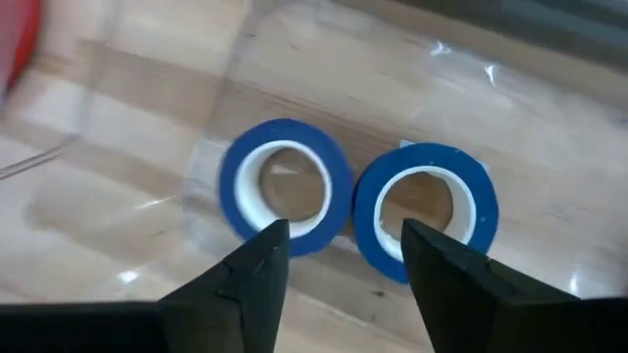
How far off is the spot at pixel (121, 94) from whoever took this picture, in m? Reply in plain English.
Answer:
The depth of the spot at pixel (121, 94) is 0.178 meters.
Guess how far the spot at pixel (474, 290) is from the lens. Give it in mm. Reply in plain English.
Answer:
From where the picture was taken, the spot at pixel (474, 290) is about 65 millimeters away.
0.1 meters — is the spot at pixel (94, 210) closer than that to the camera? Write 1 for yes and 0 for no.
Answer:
0
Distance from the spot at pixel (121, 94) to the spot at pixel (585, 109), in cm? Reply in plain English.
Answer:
Measured in 3D, the distance from the spot at pixel (585, 109) to the spot at pixel (121, 94) is 24.5 centimeters.
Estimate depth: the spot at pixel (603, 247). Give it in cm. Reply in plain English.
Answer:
Relative to the camera, the spot at pixel (603, 247) sits at a depth of 15.8 centimeters.
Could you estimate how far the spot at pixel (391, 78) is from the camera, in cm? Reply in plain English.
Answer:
From the viewpoint of this photo, the spot at pixel (391, 78) is 16.2 centimeters away.
